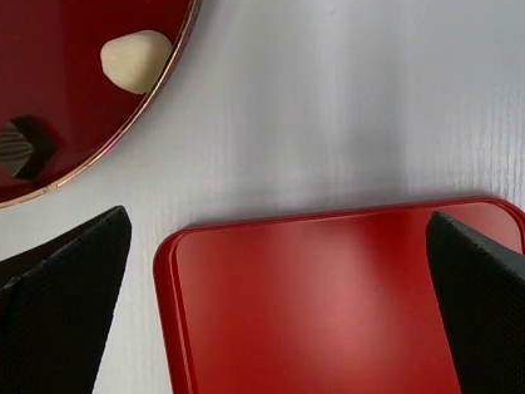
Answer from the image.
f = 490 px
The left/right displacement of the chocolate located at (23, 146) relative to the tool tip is 5.3 in left.
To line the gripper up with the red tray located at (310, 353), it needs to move 0.6 in right.
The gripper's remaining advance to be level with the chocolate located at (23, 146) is 3.4 in.
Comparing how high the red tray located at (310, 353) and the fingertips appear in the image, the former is lower.
